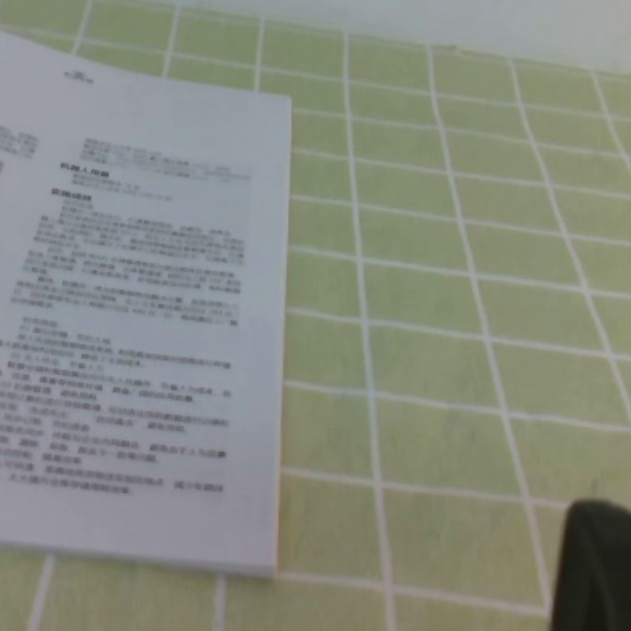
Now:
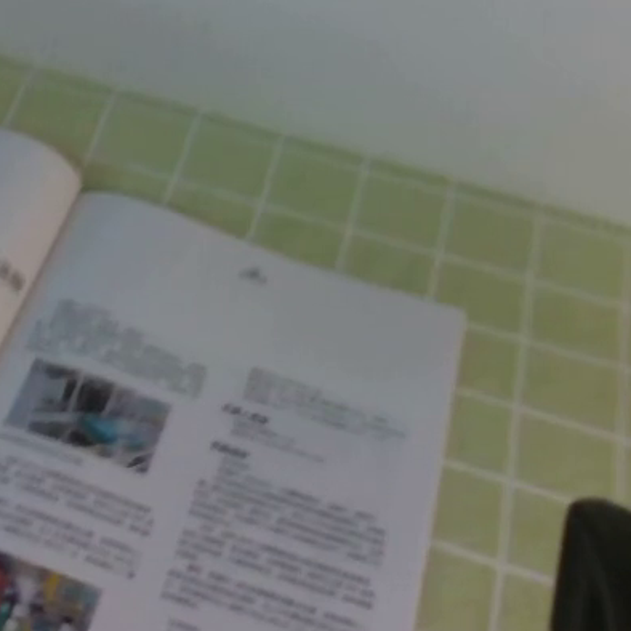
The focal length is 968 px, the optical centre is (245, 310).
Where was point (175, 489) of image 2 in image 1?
[15, 219]
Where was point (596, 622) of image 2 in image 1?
on the gripper
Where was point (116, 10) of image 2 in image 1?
out of view
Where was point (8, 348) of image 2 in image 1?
out of view
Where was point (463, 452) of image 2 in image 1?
[308, 188]
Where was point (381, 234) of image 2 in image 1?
[201, 53]
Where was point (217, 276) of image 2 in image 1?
[39, 78]
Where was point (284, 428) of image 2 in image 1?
[125, 176]
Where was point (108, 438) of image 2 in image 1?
out of view
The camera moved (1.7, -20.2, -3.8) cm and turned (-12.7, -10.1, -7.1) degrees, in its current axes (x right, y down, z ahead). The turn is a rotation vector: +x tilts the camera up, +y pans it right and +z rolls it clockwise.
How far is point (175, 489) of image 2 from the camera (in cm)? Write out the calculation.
Same point in image 1: (15, 219)
Lens distortion: small
Without the rotation = (15, 219) rotated by (12.7, 10.1, 7.1) degrees = (210, -19)
Shift in y = -19 - 489 = -508 px
Pixels from centre = -19 - 310 = -329 px
Depth = (focal length * move down - pixels from centre * move ahead) / shift = (968 * (-20.2) - (-329) * (-3.8)) / (-508) = (-19553.6 - 1250.2) / (-508) = -20803.8 / (-508) = 41.0 cm
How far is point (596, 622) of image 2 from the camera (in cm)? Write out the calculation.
Same point in image 1: it moves with the camera, so can't triangulate
Estimated depth ~ 9.8 cm
